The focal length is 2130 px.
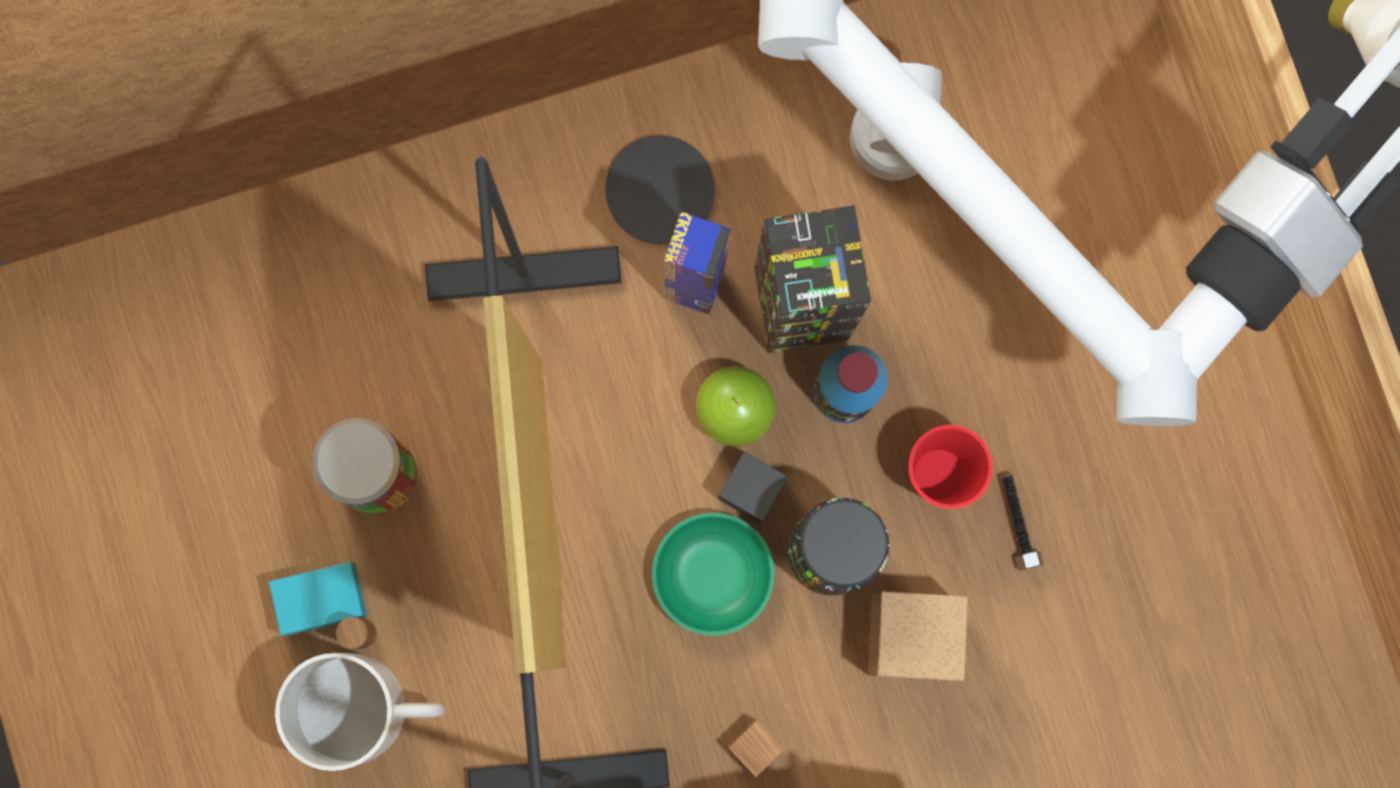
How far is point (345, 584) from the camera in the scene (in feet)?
5.593

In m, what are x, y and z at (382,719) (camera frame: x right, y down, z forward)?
(-0.256, 0.262, 1.718)

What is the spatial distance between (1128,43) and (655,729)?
27.39 inches

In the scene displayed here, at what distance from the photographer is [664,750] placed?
171.2 cm

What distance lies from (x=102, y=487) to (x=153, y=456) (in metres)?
0.048

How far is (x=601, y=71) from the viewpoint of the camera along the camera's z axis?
88.73 inches

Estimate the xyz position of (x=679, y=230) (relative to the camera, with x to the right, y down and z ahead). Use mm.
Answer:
(-15, -122, 1592)

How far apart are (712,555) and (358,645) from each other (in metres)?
0.293

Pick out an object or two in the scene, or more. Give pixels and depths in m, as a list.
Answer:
- cup [950, 466]: 1.749 m
- cylinder [356, 633]: 1.675 m

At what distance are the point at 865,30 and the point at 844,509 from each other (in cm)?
37.5

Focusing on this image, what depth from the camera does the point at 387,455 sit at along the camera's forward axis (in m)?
1.625

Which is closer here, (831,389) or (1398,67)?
(1398,67)

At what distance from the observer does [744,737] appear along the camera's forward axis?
5.556 feet

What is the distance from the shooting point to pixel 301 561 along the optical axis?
1.736 metres

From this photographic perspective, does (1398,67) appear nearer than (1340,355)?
Yes

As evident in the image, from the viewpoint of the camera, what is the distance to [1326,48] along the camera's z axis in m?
2.569

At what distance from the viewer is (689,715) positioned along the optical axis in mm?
1726

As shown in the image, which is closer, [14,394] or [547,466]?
[547,466]
